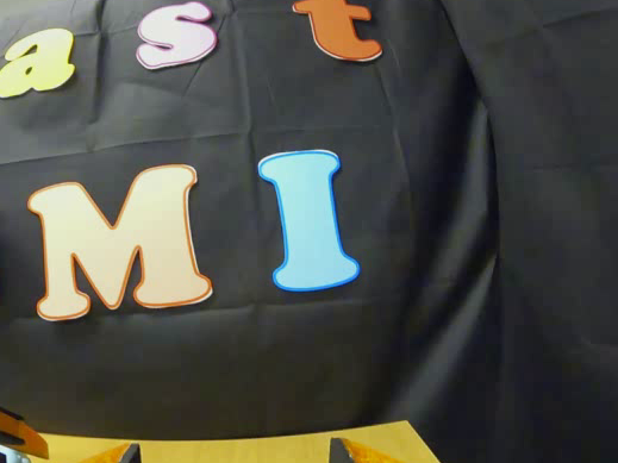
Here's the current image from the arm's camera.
Estimate the camera's range to the point at 403,117. No need to be exact. Answer: 83 cm
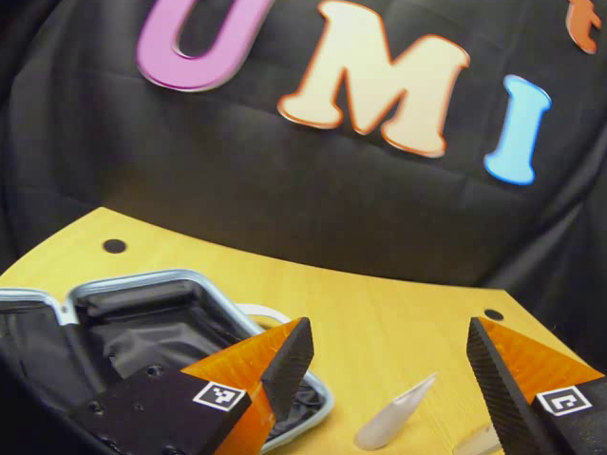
Estimate the camera's range to the point at 262,15. No need to be exact. Answer: 43 cm
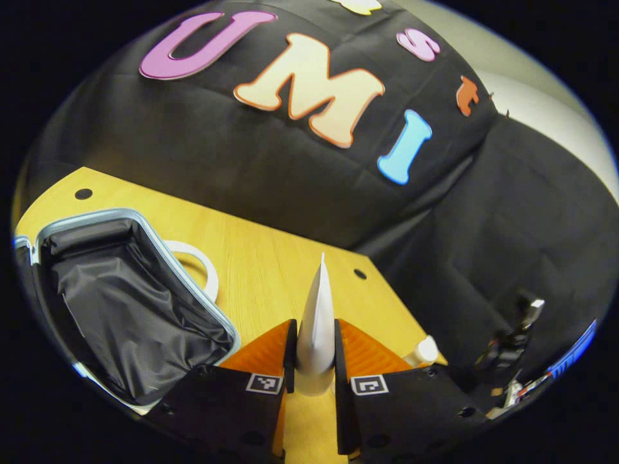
Estimate the camera's range to the point at 368,293. No need to be exact. Answer: 54 cm
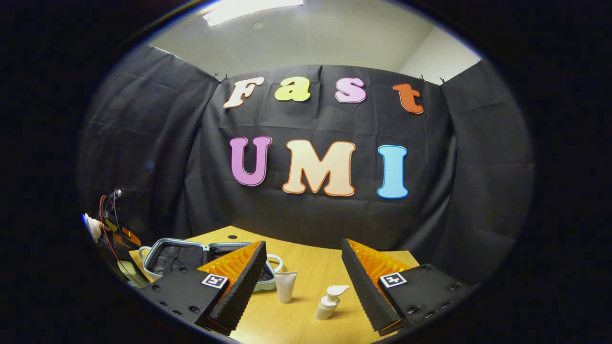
Estimate the camera's range to the point at 412,113. No need to be exact. Answer: 72 cm
